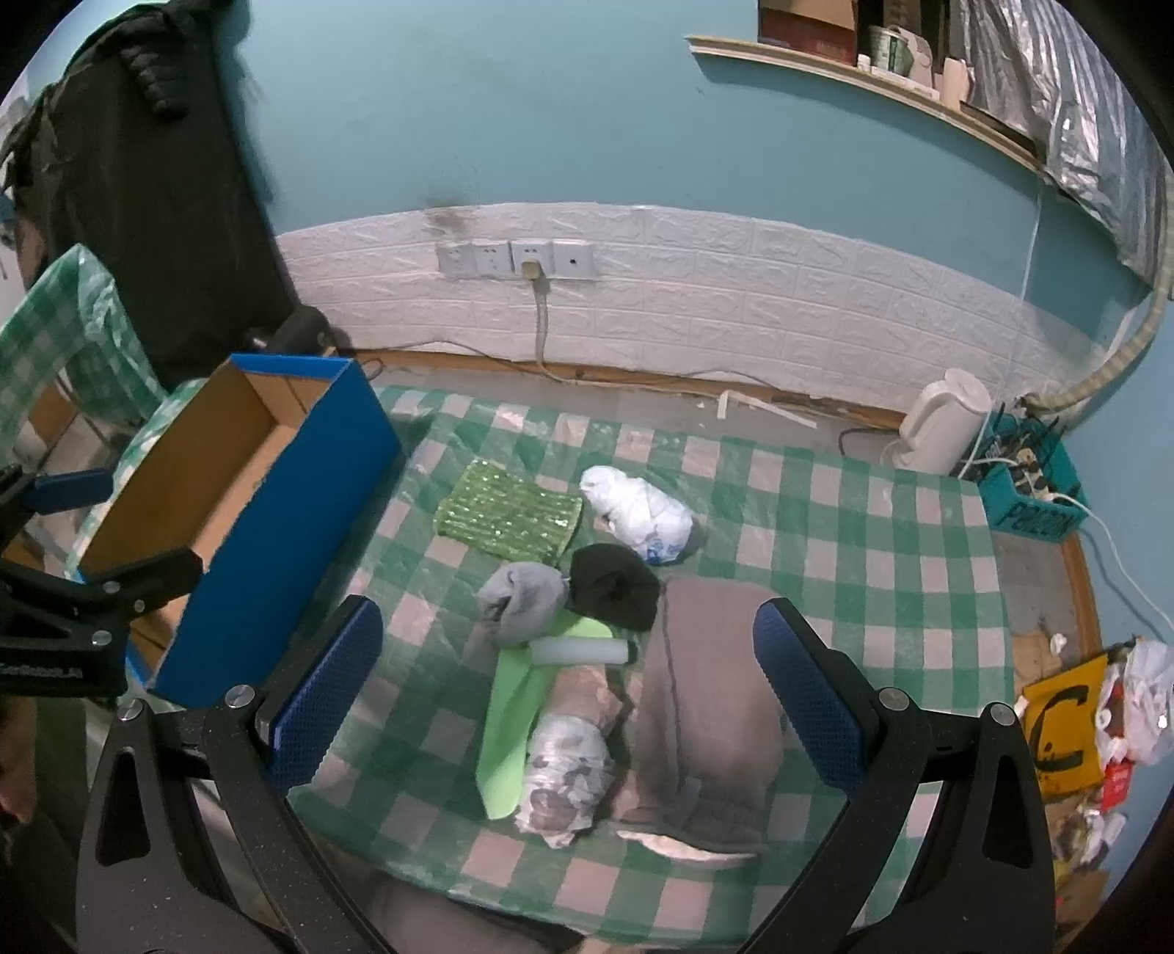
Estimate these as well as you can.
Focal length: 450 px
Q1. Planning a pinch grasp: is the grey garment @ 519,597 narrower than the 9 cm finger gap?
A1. yes

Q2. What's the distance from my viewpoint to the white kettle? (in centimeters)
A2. It's 64.0 cm away.

